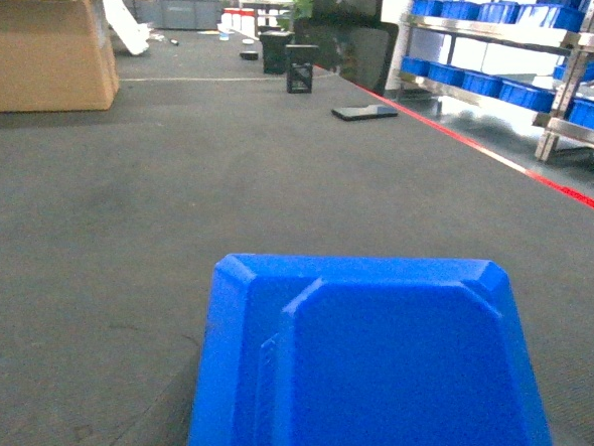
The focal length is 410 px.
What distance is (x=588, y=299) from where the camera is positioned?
1.448 ft

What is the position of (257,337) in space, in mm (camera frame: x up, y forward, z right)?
(-19, 68, -7)

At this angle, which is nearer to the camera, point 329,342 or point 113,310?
point 329,342

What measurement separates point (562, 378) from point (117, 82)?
1.225 m

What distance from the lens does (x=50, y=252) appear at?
48.0 cm

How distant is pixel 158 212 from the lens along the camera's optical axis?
57.2cm

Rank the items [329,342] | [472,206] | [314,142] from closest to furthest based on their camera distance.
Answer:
[329,342] < [472,206] < [314,142]

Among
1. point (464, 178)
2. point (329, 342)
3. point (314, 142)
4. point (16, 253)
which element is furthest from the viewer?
point (314, 142)

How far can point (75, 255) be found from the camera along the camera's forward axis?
476mm

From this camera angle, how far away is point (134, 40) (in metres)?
1.691

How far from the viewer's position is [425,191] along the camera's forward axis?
677 millimetres

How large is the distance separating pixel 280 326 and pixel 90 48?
3.456 ft

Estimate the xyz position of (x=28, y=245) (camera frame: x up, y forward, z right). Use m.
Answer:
(-0.027, 0.491, -0.323)

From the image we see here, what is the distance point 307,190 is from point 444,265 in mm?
585

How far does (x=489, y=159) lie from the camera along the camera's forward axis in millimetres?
823

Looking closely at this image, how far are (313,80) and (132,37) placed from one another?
81.6 cm

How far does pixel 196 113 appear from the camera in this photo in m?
1.013

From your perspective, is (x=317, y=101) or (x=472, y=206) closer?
(x=472, y=206)

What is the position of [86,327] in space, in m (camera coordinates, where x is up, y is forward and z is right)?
(-0.098, 0.378, -0.196)

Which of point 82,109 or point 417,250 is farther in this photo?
point 82,109

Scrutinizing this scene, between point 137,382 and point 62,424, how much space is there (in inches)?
2.20

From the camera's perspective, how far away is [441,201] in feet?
2.113

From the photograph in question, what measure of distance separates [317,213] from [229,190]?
6.02 inches
